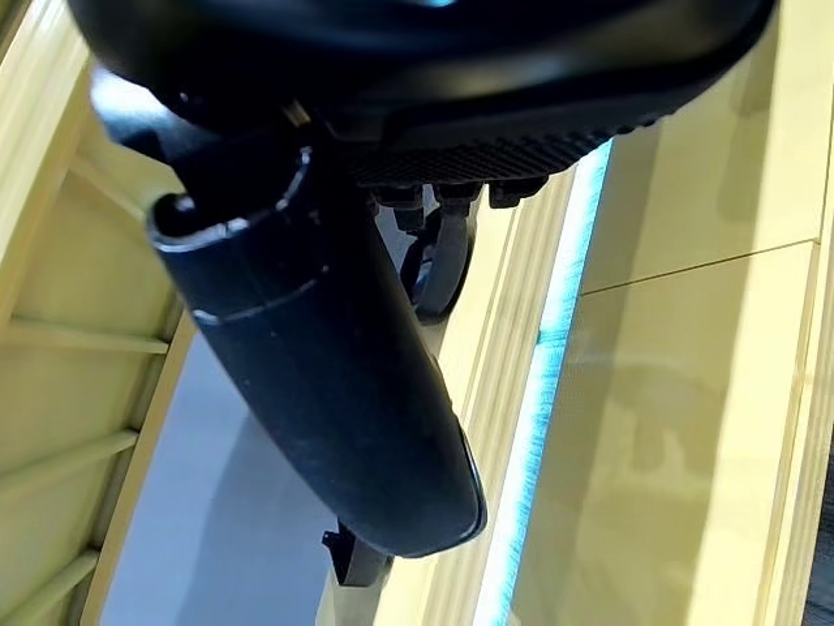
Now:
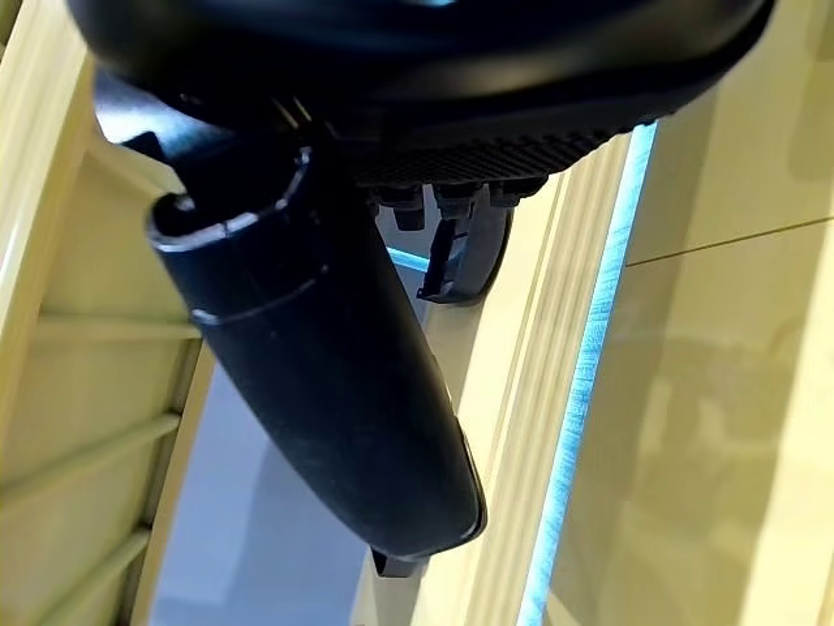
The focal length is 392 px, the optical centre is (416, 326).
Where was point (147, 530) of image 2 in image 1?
[96, 552]
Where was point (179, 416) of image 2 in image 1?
[136, 433]
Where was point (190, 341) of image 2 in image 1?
[154, 355]
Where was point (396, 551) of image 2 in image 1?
on the gripper
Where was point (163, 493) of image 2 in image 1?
[114, 516]
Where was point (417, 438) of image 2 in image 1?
on the gripper
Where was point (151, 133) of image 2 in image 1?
on the gripper
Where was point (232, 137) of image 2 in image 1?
on the gripper
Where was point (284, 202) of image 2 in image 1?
on the gripper
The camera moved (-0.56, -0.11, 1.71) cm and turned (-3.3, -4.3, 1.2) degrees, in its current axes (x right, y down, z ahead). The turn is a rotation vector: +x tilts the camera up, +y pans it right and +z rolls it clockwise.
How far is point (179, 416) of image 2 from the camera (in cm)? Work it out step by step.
Match in image 1: (136, 433)
Lens distortion: small
Without the rotation = (136, 433) rotated by (3.3, 4.3, -1.2) degrees = (184, 410)
Parallax in y = 410 - 416 = -6 px, too small to triangulate
Depth ≈ 46.0 cm
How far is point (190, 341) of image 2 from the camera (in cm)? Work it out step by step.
Match in image 1: (154, 355)
Lens distortion: small
Without the rotation = (154, 355) rotated by (3.3, 4.3, -1.2) degrees = (196, 336)
Parallax in x = 196 - 190 = 6 px, too small to triangulate
Depth ≈ 45.5 cm
